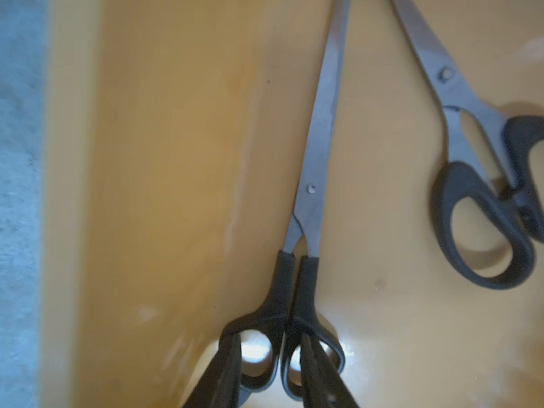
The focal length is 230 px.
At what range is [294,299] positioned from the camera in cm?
9.0

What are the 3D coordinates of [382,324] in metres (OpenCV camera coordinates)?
(0.046, 0.047, 0.093)

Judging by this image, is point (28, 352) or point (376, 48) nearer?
point (376, 48)

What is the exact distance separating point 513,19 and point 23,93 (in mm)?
169

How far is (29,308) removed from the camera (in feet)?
0.32

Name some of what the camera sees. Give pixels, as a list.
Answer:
- storage box [71, 176]

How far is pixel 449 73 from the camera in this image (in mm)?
78

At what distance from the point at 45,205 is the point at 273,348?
0.10 metres

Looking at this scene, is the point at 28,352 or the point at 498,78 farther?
the point at 28,352

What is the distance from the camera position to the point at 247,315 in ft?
0.30

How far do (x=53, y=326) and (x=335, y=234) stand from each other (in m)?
0.12

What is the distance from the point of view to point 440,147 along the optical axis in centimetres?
8.4

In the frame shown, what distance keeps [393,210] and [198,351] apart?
0.10 m

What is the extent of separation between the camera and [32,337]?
9.9cm

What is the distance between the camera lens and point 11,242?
0.303 feet

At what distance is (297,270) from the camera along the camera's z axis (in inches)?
3.61

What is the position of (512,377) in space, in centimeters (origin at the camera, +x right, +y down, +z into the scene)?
(10.5, 7.1, 9.6)
